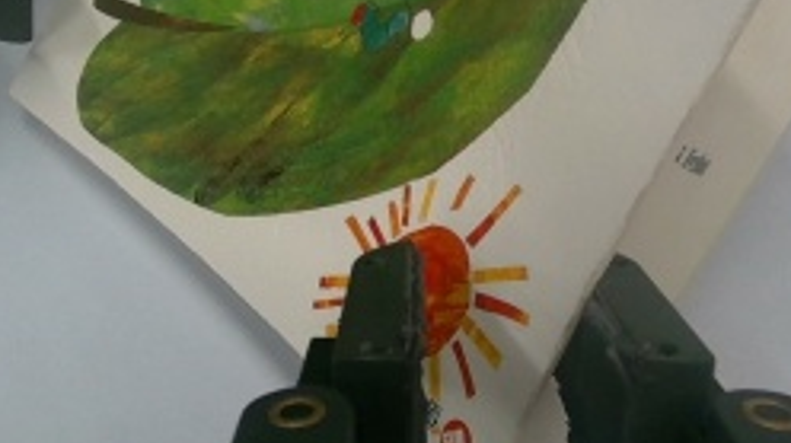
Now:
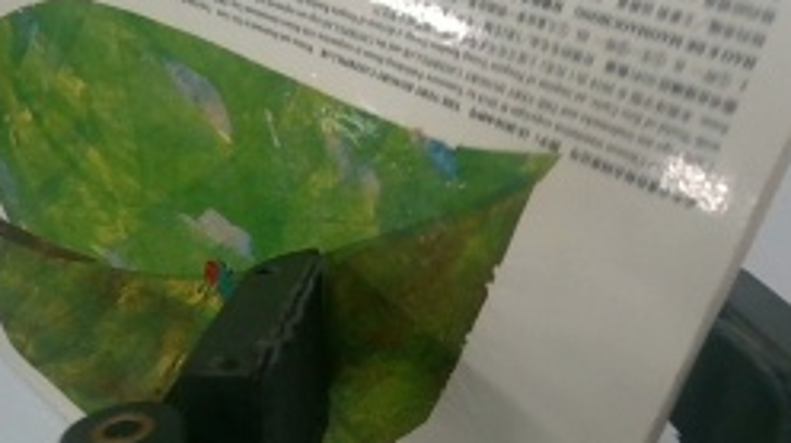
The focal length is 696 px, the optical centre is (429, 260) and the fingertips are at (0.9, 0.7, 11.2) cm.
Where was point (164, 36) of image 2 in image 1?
out of view
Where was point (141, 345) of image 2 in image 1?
[255, 99]
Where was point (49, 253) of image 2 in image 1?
[178, 29]
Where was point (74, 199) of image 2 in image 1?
out of view
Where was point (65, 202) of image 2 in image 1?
out of view
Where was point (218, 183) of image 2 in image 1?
out of view
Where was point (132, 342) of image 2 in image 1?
[245, 98]
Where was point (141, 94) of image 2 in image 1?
out of view
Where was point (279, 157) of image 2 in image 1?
out of view
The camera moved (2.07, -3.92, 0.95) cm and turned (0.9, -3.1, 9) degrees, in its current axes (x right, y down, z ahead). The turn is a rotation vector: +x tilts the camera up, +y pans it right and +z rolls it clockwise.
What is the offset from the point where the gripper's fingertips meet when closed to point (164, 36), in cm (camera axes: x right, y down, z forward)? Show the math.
In image 1: out of view, so can't triangulate
Depth by eye ~ 9.9 cm
Right of the camera = (x - centre x) * depth / focal length = (164 - 429) * 9.9 / 696 = -3.8 cm
Down from the camera = (y - centre y) * depth / focal length = (36 - 260) * 9.9 / 696 = -3.2 cm
Offset = (right, down, depth) - fingertips = (-3.8, -3.2, 9.9) - (0.9, 0.7, 11.2) = (-4.7, -3.9, -1.3) cm
If I closed now, would that point be between the fingertips? no
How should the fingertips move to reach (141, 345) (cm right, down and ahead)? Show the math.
In image 1: (255, 99)
Lens distortion: small
With the camera's turn undone = (255, 99) rotated by (-0.9, 3.1, -9) degrees = (273, 138)
Parallax in y = 138 - 345 = -207 px
Pixels from centre = 138 - 260 = -122 px
Depth = (focal length * move down - pixels from centre * move ahead) / parallax = (696 * (-3.92) - (-122) * 0.95) / (-207) = (-2728.32 - (-115.9)) / (-207) = -2612.42 / (-207) = 12.6 cm
Right of the camera = (x - centre x) * depth / focal length = (141 - 429) * 12.6 / 696 = -5.2 cm
Down from the camera = (y - centre y) * depth / focal length = (345 - 260) * 12.6 / 696 = 1.5 cm
Offset = (right, down, depth) - fingertips = (-5.2, 1.5, 12.6) - (0.9, 0.7, 11.2) = (-6.1, 0.8, 1.4) cm
If I closed now, would that point be between the fingertips? no
